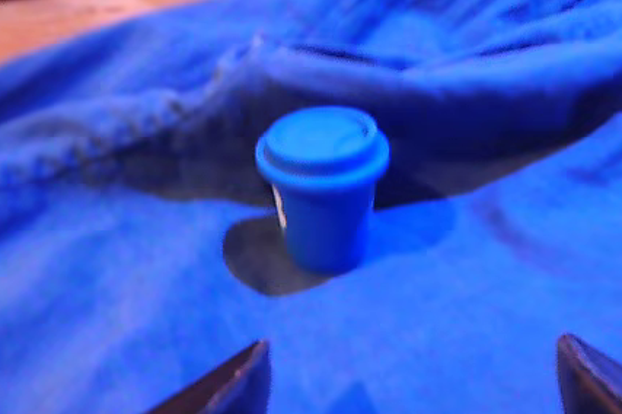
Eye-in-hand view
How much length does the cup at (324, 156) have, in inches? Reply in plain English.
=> At its longest, the cup at (324, 156) measures roughly 1.8 in.
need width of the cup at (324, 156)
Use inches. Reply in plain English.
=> Measured across, the cup at (324, 156) comes to 1.3 in.
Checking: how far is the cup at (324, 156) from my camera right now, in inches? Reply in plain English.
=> Relative to the camera, the cup at (324, 156) sits at a depth of 6.6 in.
